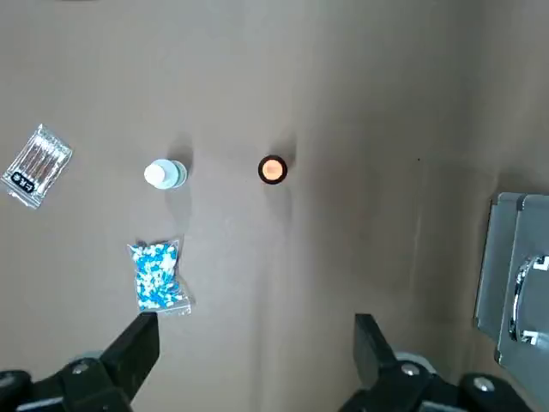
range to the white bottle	18.9 inches.
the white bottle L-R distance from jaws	6.2 inches left.
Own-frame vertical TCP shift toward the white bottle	Up.
